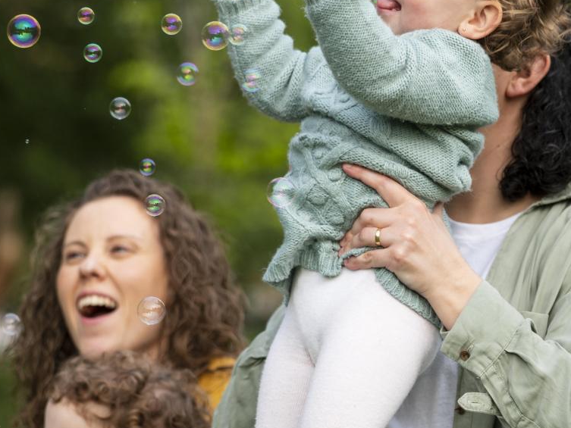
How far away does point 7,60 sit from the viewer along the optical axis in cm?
1492

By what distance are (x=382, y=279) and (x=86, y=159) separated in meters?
13.9

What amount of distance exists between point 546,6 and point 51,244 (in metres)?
1.48

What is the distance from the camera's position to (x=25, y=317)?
3466 millimetres

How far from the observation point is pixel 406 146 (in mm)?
2408

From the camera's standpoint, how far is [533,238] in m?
2.42

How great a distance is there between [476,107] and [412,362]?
0.43 m

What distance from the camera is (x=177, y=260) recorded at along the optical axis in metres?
3.36

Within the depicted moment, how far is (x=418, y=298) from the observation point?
2317mm

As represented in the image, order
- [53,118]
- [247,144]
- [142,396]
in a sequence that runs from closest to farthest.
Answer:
[142,396] → [247,144] → [53,118]

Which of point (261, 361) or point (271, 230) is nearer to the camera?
point (261, 361)

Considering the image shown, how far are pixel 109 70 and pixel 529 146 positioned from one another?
43.0ft

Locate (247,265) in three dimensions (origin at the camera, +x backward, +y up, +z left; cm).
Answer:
(-1263, -44, 32)

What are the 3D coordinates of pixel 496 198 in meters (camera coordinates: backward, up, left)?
(-2.54, 0.03, -0.37)

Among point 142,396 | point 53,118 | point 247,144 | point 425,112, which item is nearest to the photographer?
point 425,112

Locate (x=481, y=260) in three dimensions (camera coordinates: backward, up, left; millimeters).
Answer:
(-2519, -81, -339)

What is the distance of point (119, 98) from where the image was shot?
3.58 metres

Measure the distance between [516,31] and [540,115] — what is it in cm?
15

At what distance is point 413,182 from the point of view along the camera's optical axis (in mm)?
2404

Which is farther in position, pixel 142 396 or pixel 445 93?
pixel 142 396

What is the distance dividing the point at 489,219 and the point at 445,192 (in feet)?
0.55

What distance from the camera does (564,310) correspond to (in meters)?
2.29

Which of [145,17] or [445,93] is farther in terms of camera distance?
[145,17]
